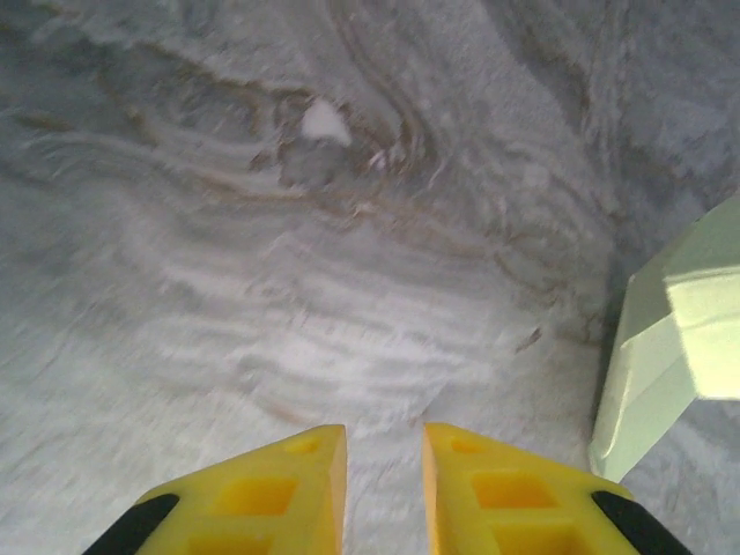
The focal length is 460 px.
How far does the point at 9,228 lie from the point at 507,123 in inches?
8.80

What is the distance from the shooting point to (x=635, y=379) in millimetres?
270

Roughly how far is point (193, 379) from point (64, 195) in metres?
0.066

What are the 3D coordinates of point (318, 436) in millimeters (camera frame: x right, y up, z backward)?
(-10, -29, -83)

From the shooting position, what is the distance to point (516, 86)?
0.255 m

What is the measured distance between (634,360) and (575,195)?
4.06 inches

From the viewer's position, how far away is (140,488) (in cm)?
13.3

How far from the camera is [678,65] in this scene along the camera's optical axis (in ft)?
1.261

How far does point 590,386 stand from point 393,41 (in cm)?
21.5

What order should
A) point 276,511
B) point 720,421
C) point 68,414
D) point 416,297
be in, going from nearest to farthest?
point 276,511 < point 68,414 < point 416,297 < point 720,421

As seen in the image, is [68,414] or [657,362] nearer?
[68,414]

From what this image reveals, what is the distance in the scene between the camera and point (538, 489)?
6.7 cm

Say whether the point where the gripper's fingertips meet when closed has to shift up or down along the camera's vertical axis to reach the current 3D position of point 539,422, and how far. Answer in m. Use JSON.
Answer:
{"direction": "down", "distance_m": 0.040}

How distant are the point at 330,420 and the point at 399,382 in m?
0.035

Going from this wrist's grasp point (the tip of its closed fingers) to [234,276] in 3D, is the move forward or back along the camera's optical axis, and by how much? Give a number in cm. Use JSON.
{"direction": "forward", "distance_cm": 6.2}

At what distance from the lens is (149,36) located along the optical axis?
0.486ft

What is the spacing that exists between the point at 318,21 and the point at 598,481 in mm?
190

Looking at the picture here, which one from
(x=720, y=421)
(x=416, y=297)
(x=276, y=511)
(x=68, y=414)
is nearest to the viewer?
(x=276, y=511)

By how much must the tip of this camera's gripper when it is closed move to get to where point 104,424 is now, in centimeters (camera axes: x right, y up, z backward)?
(-8.0, -0.7, -3.7)

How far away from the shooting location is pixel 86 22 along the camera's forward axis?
0.453 ft

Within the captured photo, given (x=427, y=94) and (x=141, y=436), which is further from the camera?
(x=427, y=94)

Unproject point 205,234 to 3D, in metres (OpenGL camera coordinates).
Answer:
(-0.057, 0.015, -0.151)

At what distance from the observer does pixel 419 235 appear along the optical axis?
0.203 m

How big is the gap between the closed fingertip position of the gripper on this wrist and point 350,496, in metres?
0.091

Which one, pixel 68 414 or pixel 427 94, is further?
pixel 427 94

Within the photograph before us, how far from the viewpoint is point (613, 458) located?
26.1 centimetres

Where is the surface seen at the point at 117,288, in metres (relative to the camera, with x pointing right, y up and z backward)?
(-0.078, -0.003, -0.135)
